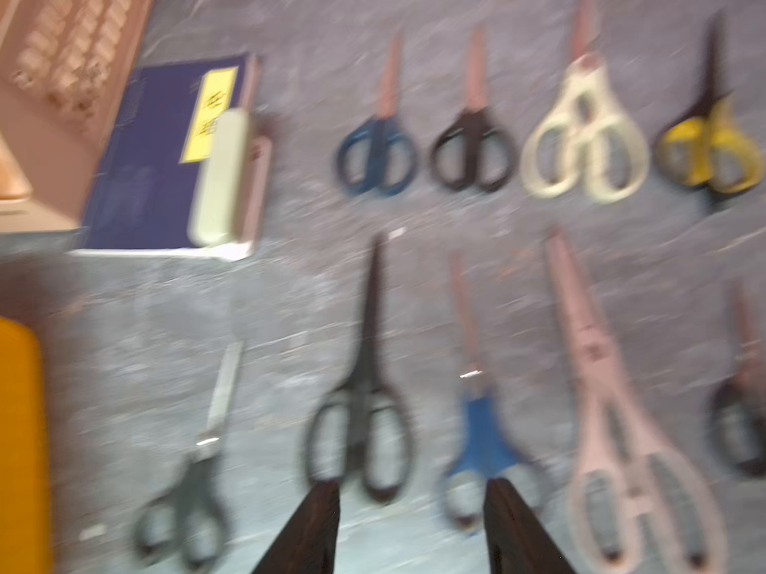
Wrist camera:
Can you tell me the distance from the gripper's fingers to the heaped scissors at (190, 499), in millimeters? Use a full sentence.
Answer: From the end effector fingertips to the heaped scissors at (190, 499) it is 216 millimeters.
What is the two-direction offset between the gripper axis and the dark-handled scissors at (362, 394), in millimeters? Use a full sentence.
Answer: It's 32 millimeters to the left and 69 millimeters down in the gripper's frame.
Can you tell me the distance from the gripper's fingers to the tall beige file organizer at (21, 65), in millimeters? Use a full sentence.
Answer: From the end effector fingertips to the tall beige file organizer at (21, 65) it is 397 millimeters.
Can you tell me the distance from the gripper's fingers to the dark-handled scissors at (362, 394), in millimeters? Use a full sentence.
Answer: From the end effector fingertips to the dark-handled scissors at (362, 394) it is 146 millimeters.
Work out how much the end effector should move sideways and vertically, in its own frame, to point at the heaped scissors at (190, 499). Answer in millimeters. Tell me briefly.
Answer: Move 148 millimeters to the left and 127 millimeters down.
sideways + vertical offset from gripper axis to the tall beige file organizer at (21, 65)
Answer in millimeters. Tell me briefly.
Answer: Go 291 millimeters to the left and 123 millimeters up.
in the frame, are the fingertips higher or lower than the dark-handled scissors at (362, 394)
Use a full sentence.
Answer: In the frame, the fingertips appear lower than the dark-handled scissors at (362, 394).
